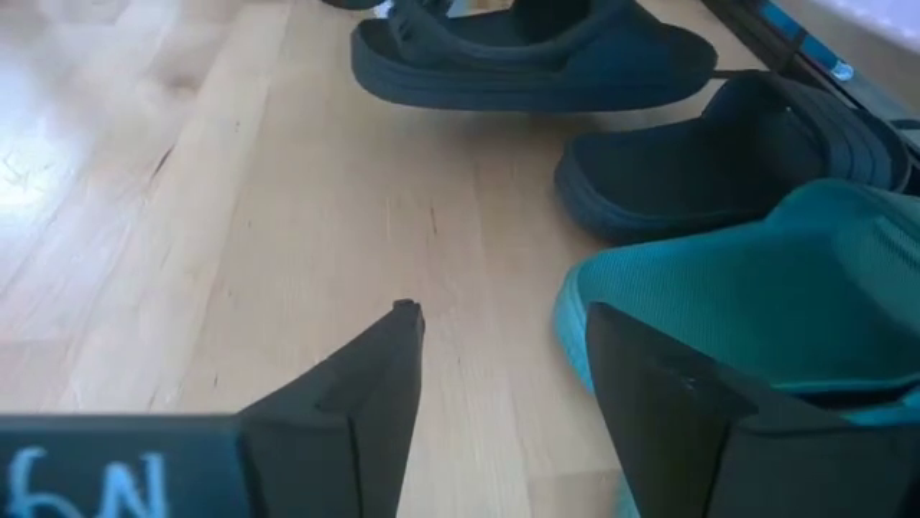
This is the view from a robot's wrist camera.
Give the two-axis move, ignoring depth, that centers the gripper on the black slide at (x=548, y=55). A rough figure will do. Say it as you would aloud.
Answer: Right by four centimetres; up by seven centimetres
Compute the lateral displacement of the sage green rubber slide at (x=784, y=292) from the center of the fingertips. A rough figure will do. Say it as you would aloud.
Answer: Right by fifteen centimetres
How far should the end effector advance along its axis to be level with the sage green rubber slide at (x=784, y=292)? A rough figure will do. Say it as you would aloud.
Answer: Eleven centimetres
How far does the black slide at (x=548, y=55) lie from the point of view of this shot? A rough figure will do. Say it as you would aloud.
Answer: Twenty-six centimetres
